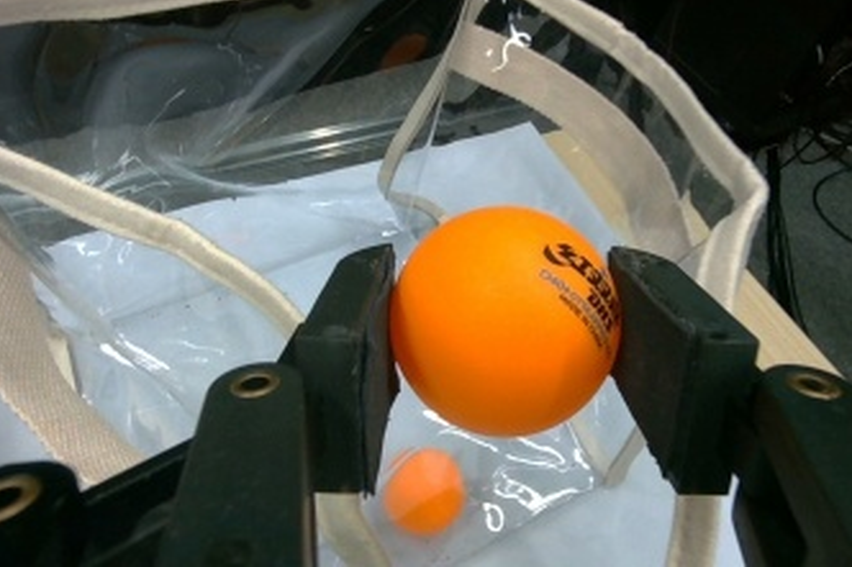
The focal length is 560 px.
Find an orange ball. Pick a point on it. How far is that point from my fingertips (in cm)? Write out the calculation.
Where the fingertips would meet: at (500, 291), depth ≈ 11.2 cm
Orange ball: at (424, 488), depth ≈ 25.9 cm
Forward = object depth - fingertip depth = 25.9 - 11.2 = 14.7 cm
Right of the fingertips ≈ -2.3 cm
Down from the fingertips ≈ 10.1 cm
Straight-line distance = √(forward² + right² + down²) = √(14.7² + (-2.3)² + 10.1²) = 18.0 cm
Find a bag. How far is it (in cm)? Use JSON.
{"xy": [201, 126], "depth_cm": 24.0}
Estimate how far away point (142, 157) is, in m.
0.24
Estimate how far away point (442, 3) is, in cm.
26.4
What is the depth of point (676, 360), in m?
0.07
